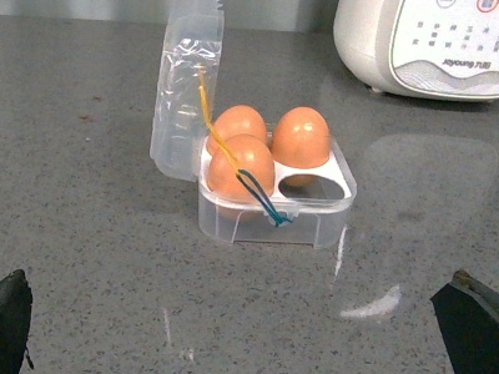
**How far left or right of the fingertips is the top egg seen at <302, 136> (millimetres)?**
right: 68 millimetres

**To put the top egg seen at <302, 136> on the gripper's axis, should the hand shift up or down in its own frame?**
down

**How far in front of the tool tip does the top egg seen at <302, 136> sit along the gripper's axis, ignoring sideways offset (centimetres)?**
about 22.9 centimetres

